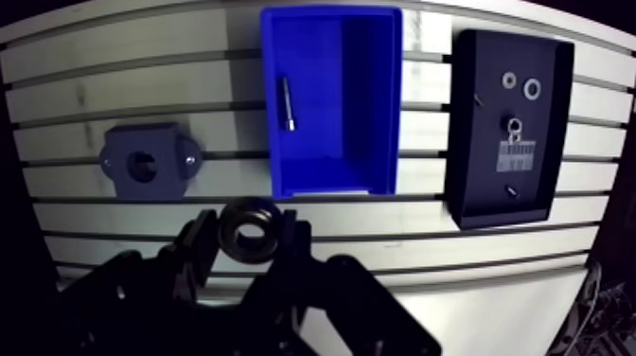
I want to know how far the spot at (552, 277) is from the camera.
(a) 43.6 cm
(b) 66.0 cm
(a)

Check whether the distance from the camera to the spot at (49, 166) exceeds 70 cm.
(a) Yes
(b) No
(b)

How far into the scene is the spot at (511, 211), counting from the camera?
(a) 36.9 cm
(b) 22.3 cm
(a)

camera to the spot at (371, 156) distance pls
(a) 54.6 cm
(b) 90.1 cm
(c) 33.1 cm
(c)

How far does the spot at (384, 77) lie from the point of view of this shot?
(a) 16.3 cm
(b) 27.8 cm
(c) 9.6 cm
(b)

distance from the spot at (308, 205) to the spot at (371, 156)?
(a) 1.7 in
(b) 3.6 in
(b)

